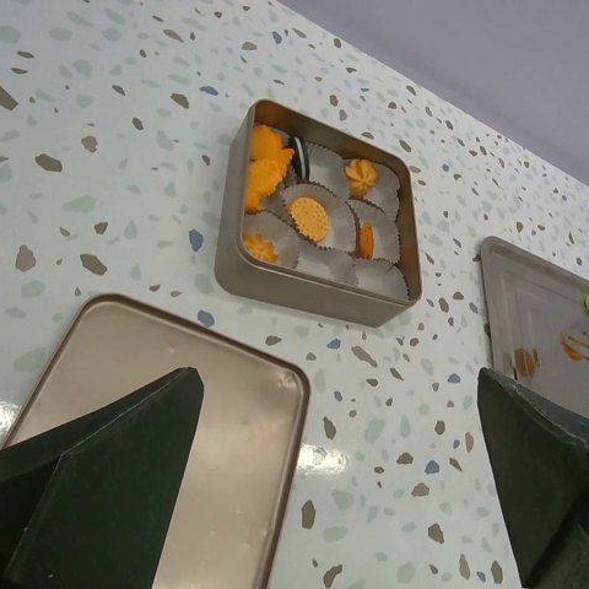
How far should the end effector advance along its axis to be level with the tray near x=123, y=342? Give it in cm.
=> 12.6 cm.
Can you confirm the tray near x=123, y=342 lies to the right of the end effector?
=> No.
